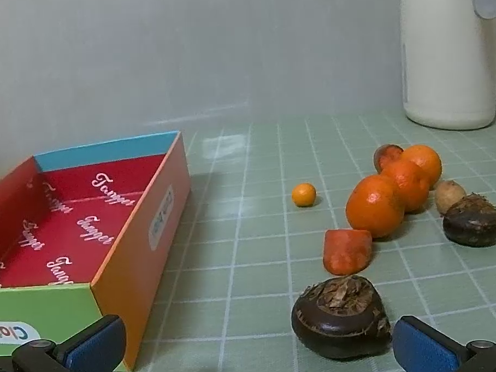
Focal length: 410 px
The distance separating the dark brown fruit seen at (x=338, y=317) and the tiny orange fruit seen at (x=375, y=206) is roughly 4.0 inches.
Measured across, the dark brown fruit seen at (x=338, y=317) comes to 1.8 inches.
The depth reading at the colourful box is 12.8 inches.
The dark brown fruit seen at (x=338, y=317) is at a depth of 7.1 inches.
